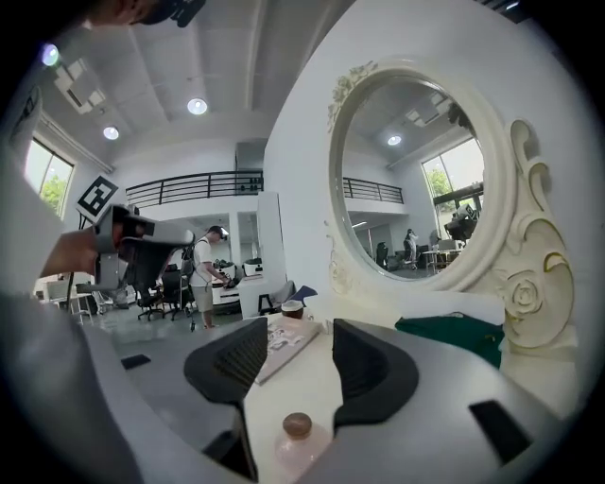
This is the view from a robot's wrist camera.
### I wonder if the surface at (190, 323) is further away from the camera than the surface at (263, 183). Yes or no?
No.

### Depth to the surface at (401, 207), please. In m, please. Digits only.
0.30

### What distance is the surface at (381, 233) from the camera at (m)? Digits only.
0.37

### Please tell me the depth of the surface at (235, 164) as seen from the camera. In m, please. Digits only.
3.58

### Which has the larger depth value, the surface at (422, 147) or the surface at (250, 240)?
surface at (250, 240)

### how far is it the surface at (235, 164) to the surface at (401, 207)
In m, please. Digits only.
4.54

